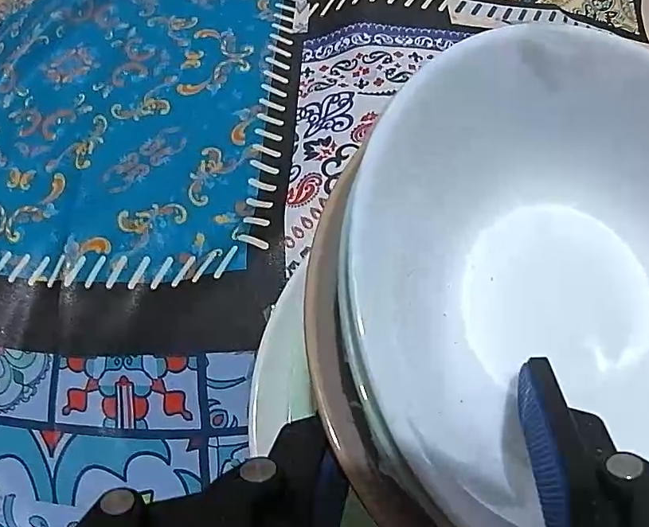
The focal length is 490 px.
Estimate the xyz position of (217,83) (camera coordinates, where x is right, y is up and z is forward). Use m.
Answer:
(-0.058, 0.090, 0.237)

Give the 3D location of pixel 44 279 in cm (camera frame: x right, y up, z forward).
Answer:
(-12.3, -0.7, 18.7)

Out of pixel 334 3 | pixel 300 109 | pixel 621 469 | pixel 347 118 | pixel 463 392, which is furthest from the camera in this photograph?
pixel 334 3

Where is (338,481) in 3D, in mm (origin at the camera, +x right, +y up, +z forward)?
(1, -43, 90)

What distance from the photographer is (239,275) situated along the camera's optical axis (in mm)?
188

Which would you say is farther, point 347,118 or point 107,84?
point 107,84

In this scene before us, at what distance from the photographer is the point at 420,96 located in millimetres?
102

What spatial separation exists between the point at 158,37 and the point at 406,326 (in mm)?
236

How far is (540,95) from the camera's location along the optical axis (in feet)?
0.394

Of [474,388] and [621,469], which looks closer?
[621,469]

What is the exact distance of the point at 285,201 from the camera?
0.198 metres

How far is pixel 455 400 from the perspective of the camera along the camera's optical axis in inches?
4.42

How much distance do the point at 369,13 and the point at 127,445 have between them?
0.241 metres

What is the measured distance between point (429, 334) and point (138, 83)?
20.6 centimetres

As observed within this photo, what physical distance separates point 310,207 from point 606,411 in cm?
13.0

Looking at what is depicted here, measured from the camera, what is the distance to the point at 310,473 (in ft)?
0.274

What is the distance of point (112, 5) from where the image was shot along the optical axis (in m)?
0.261

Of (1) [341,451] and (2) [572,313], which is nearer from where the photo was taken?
(1) [341,451]

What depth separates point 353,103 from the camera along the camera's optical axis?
0.214 metres

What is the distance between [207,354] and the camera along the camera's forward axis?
0.178 meters

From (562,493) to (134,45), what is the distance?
0.932 ft

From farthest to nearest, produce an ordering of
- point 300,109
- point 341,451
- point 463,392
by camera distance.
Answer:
point 300,109 > point 463,392 > point 341,451

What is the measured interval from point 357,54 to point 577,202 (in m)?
0.147
